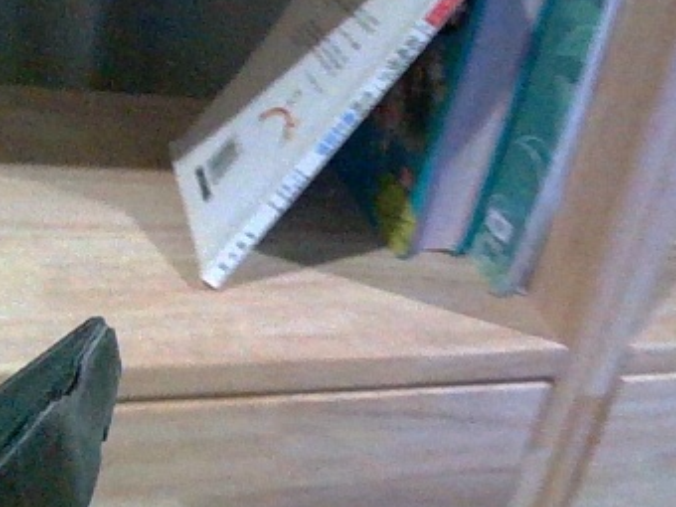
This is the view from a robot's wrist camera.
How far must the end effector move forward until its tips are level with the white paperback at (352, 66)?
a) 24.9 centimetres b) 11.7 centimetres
a

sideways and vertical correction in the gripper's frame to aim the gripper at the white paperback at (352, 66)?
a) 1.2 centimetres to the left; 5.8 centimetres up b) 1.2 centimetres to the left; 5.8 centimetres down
b

